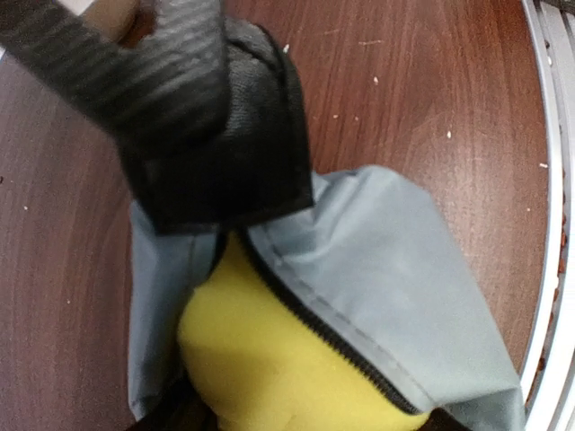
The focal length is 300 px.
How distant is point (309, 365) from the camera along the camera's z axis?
0.056 m

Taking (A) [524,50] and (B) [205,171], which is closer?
(B) [205,171]

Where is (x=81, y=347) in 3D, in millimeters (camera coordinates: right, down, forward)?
(-166, 96, 181)

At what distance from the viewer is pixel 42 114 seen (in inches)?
8.81

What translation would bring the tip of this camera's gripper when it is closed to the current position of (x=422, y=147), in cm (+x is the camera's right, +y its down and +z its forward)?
(7.2, -9.7, 6.6)

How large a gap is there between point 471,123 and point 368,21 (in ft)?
0.326

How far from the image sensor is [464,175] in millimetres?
153

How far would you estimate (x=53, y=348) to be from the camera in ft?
0.611

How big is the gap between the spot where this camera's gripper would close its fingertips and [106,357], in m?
0.167

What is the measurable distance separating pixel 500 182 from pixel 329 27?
15.1 centimetres

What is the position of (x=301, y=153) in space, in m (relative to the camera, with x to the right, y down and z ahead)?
(0.001, -0.012, 0.048)

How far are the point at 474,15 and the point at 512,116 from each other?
8.9cm

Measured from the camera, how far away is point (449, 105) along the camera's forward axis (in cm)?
15.9

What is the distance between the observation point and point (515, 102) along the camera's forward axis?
0.151m

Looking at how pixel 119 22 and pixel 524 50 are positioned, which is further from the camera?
pixel 119 22

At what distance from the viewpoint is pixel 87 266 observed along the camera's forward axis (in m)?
0.187

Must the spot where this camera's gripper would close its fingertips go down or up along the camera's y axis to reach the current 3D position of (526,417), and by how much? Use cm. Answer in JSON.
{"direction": "down", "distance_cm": 6.9}

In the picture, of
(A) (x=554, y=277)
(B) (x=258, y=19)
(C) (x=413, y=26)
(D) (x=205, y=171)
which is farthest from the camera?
(B) (x=258, y=19)

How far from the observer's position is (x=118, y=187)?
0.622ft

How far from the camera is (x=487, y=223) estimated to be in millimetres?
147

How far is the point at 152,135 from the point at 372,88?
0.164 meters

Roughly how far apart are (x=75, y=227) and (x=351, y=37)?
0.811 feet

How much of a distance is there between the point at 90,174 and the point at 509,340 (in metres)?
0.309

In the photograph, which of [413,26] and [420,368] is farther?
[413,26]

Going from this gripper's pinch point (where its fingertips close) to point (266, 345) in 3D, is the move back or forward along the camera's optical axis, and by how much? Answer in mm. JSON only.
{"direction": "back", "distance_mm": 35}

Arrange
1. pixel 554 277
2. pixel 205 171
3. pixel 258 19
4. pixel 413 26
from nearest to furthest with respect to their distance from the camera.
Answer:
pixel 205 171 < pixel 554 277 < pixel 413 26 < pixel 258 19

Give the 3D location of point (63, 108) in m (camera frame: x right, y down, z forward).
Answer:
(-0.223, -0.112, 0.217)
